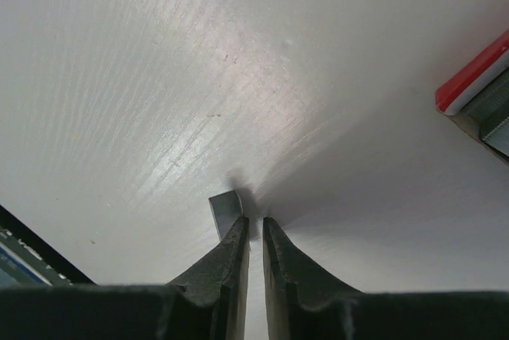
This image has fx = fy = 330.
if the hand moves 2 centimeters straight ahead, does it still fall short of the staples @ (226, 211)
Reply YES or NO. NO.
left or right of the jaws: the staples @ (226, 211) Left.
